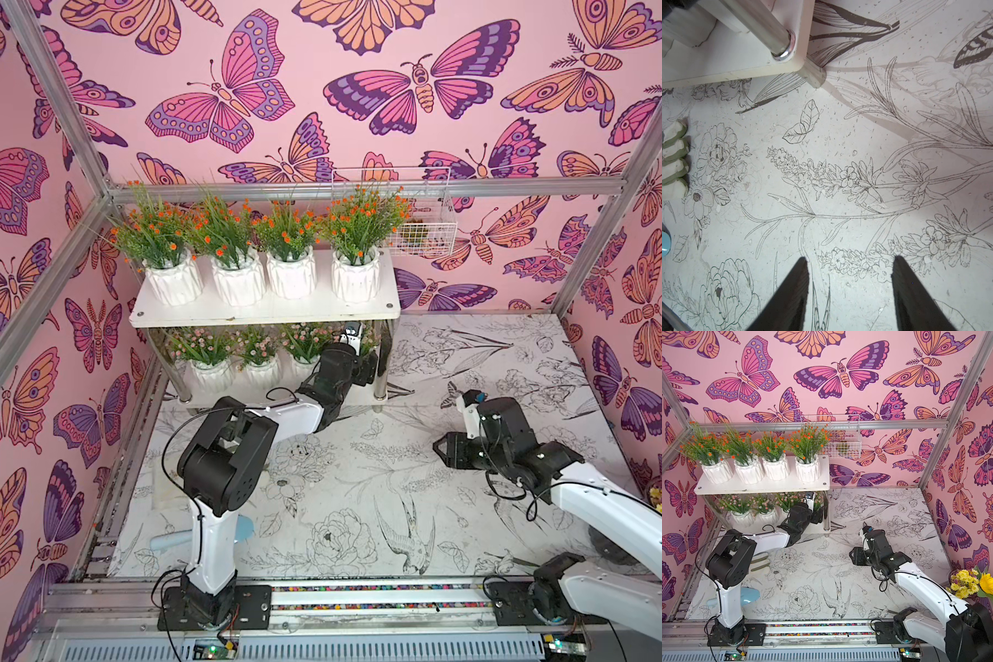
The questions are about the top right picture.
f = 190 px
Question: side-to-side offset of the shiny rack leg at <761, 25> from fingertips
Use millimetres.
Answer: That's 76 millimetres to the left.

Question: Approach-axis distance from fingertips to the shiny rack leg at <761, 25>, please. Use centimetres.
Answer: Still 12.5 centimetres.

